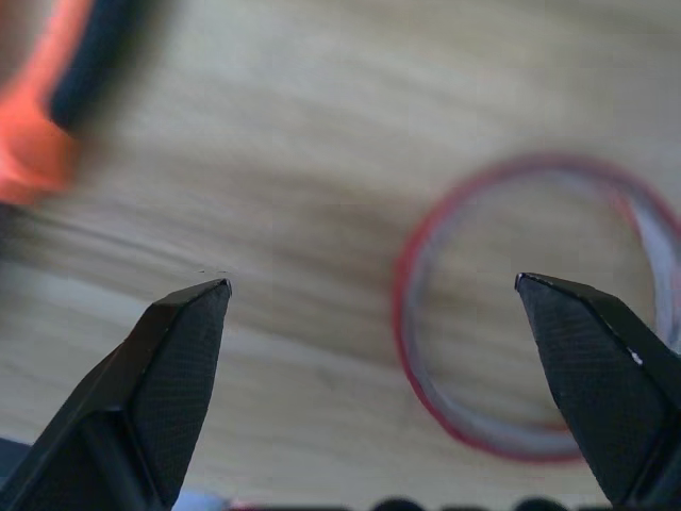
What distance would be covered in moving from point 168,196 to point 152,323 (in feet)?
0.22

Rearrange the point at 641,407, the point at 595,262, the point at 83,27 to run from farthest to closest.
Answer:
the point at 595,262, the point at 83,27, the point at 641,407

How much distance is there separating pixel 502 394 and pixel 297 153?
0.335ft

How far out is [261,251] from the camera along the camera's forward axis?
134 mm

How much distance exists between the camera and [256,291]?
0.438 feet

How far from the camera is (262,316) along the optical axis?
13.4 cm

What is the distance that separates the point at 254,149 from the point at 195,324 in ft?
0.21

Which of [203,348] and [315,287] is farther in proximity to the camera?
[315,287]

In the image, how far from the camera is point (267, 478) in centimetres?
14.1

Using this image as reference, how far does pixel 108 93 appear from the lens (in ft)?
0.40

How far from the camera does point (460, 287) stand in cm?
13.4

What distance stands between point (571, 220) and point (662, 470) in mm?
87

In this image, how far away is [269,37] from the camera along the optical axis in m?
0.12

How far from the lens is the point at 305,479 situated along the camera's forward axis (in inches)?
5.60

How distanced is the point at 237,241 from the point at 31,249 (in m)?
0.07

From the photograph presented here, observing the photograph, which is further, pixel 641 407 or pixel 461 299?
pixel 461 299

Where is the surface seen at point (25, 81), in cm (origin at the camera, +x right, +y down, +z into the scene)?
(-8.7, -4.9, 11.6)

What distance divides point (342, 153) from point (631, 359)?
0.09m

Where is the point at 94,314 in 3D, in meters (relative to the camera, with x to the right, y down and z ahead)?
(-0.079, 0.019, 0.135)

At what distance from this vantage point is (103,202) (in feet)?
0.42

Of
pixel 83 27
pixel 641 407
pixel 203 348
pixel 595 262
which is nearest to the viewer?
pixel 641 407

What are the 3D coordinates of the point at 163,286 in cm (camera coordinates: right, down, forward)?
(-5.6, 1.0, 13.4)

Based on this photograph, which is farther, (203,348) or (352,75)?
(352,75)
